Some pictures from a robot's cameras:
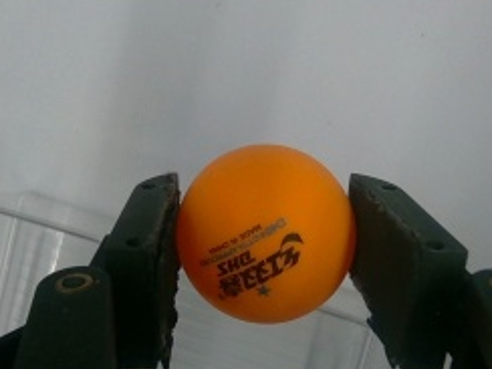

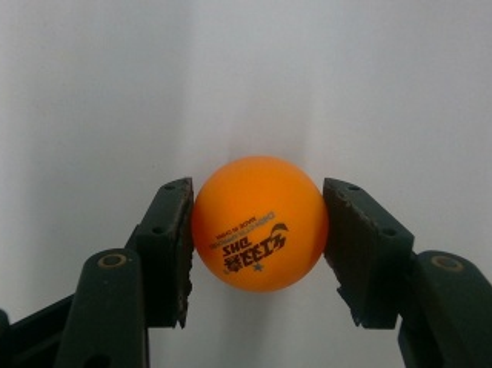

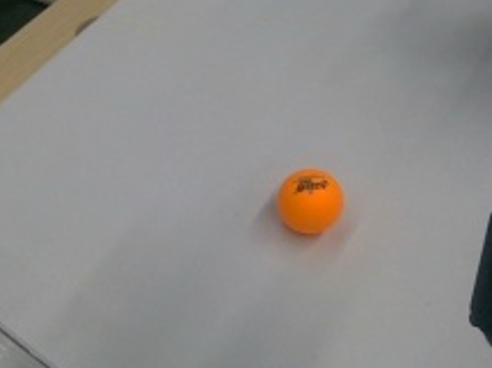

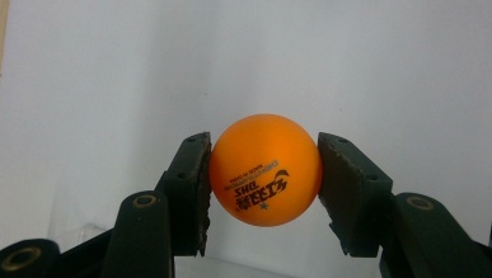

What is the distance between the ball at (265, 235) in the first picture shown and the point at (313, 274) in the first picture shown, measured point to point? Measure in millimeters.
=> Just about 11 millimetres.
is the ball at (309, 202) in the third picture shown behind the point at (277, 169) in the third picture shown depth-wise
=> no
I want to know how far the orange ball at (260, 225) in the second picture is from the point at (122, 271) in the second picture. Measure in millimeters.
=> Somewhere around 30 millimetres.
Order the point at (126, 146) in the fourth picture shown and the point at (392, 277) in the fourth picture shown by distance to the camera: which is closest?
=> The point at (392, 277) in the fourth picture shown, it seems.
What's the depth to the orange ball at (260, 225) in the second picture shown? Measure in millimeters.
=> That's 73 millimetres.
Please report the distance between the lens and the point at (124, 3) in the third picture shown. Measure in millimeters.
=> I'd say 502 millimetres.
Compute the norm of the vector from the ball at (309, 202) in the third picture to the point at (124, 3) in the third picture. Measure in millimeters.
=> Just about 325 millimetres.
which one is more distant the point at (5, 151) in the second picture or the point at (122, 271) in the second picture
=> The point at (5, 151) in the second picture, it's more distant.
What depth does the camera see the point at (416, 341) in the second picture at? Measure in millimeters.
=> 64 millimetres from the camera.
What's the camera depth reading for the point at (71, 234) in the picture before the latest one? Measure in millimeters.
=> Somewhere near 336 millimetres.
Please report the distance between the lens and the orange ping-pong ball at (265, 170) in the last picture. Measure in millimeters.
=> The camera is 74 millimetres from the orange ping-pong ball at (265, 170) in the last picture.
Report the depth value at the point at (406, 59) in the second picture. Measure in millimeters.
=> I'd estimate 131 millimetres.
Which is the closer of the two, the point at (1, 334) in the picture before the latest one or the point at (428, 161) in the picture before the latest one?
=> The point at (1, 334) in the picture before the latest one, I think.
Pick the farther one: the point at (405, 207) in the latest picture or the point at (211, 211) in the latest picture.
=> The more distant is the point at (211, 211) in the latest picture.
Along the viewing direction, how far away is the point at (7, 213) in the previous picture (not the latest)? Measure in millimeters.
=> About 349 millimetres.
